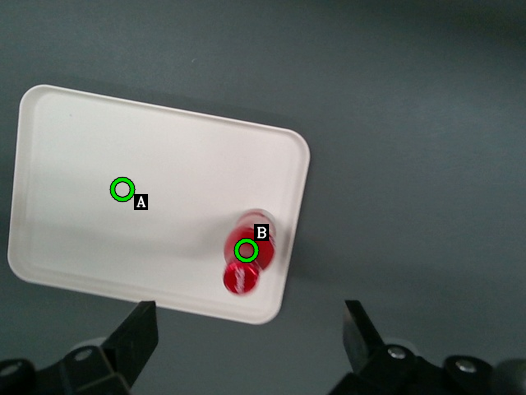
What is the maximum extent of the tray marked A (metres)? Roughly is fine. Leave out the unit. 0.39
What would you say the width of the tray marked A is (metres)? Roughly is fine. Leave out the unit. 0.27
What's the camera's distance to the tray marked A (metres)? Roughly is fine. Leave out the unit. 0.43
